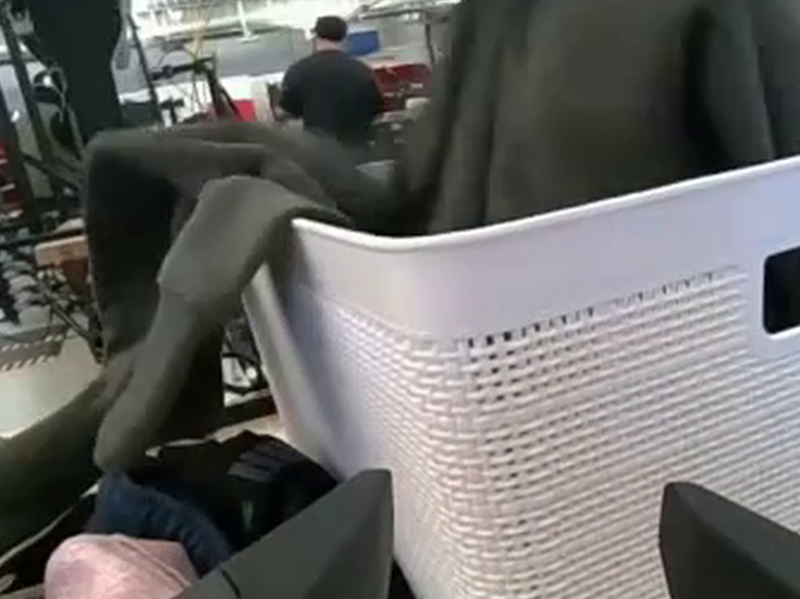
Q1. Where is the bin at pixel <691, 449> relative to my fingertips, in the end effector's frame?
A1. Right: 0.055 m, then down: 0.032 m, then forward: 0.097 m

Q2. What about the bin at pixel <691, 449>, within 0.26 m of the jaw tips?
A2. Yes

